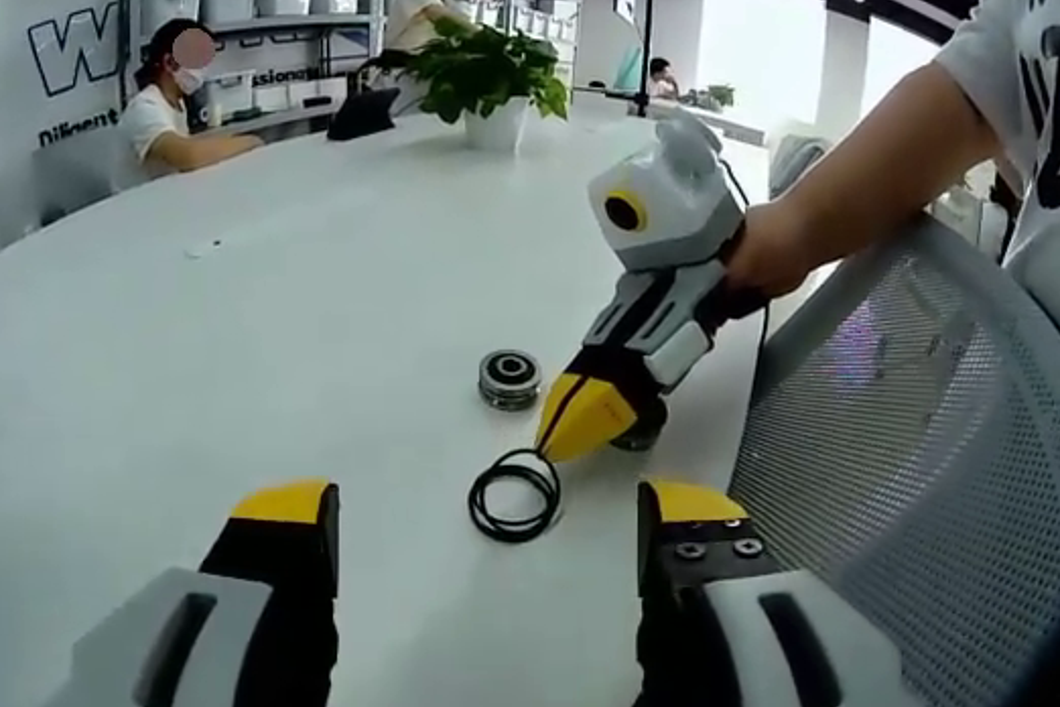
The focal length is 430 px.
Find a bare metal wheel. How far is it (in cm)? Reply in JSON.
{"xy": [512, 382], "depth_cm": 27.0}
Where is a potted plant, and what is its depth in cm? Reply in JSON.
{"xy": [482, 72], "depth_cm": 79.0}
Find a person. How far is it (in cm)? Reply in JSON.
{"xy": [167, 122], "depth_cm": 81.9}
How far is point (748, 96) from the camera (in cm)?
383.5
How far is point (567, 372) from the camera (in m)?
0.233
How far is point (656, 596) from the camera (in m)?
0.068
